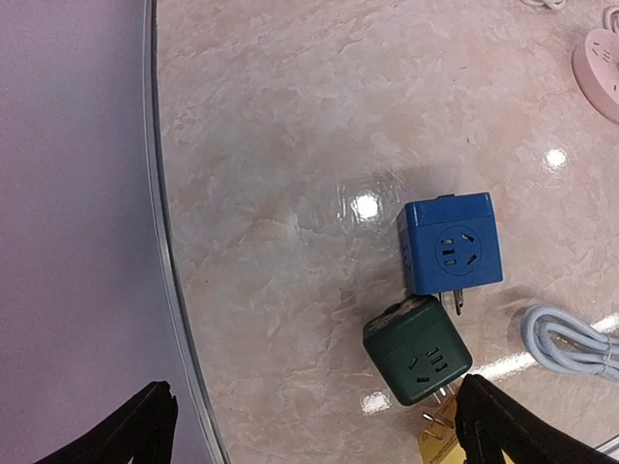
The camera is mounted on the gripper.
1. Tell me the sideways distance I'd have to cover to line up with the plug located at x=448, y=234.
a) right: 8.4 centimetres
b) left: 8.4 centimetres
a
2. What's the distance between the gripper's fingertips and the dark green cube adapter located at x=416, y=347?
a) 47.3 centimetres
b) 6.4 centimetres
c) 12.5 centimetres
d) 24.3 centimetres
c
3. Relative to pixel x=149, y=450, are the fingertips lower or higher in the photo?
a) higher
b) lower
a
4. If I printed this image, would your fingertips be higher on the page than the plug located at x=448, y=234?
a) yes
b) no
b
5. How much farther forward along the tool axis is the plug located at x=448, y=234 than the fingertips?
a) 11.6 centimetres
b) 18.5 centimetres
a
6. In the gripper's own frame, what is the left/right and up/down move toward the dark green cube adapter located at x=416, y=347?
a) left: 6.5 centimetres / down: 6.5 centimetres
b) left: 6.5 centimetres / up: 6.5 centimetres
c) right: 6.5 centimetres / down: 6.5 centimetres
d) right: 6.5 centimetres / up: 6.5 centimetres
c
